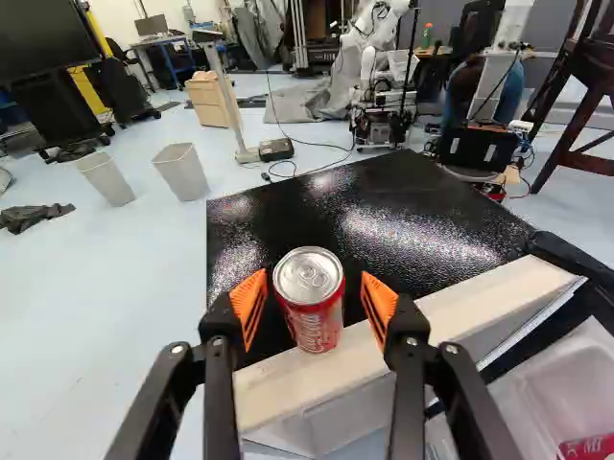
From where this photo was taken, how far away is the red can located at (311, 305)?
approx. 17.1 cm
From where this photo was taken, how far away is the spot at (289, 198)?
approx. 43.4 cm
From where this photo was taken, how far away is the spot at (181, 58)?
approx. 529.5 cm
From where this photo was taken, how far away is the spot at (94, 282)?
approx. 137.5 cm
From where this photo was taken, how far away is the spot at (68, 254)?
approx. 158.4 cm
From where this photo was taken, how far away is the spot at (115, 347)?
approx. 106.8 cm
